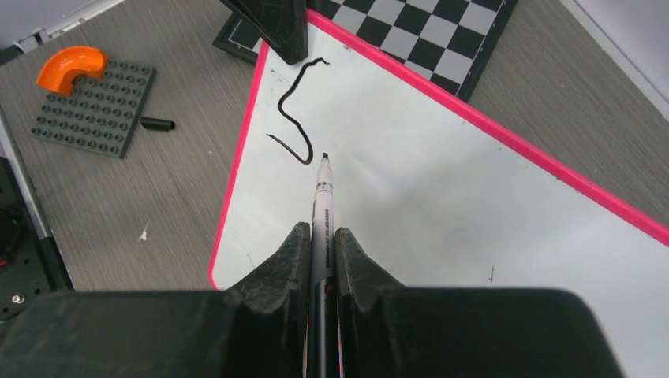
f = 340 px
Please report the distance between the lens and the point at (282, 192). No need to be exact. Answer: 24 cm
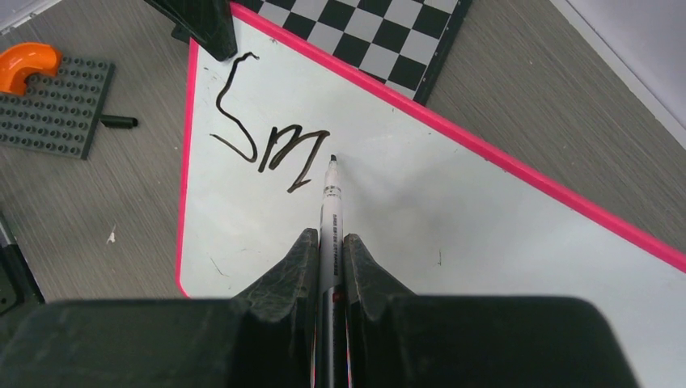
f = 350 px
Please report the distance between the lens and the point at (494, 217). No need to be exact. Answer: 17 cm
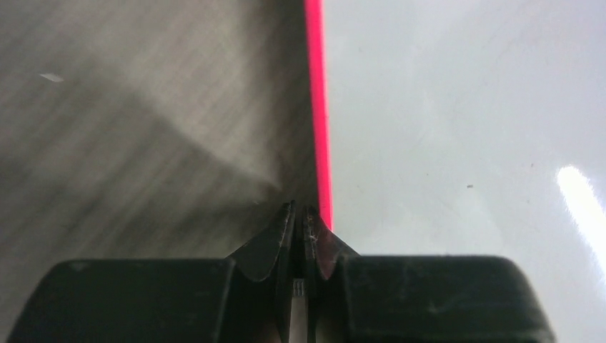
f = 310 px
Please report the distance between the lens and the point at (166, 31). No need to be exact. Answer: 10 cm
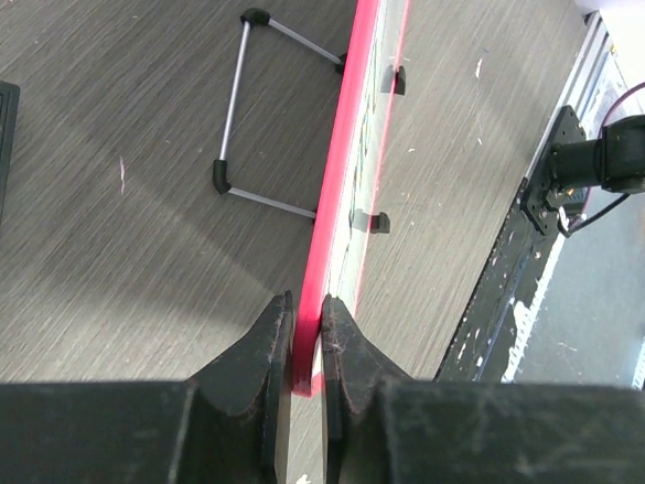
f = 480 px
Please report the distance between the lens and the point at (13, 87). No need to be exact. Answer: 27 cm
